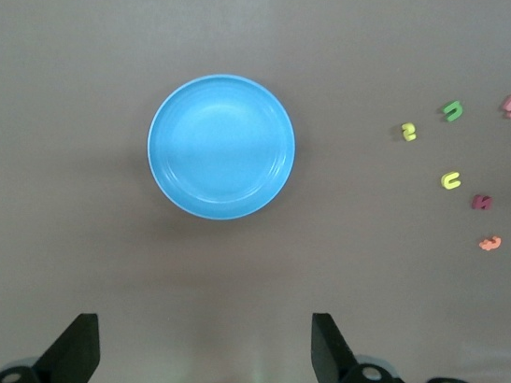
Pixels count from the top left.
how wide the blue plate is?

Approx. 19.4 cm

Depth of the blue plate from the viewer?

Approx. 50.1 cm

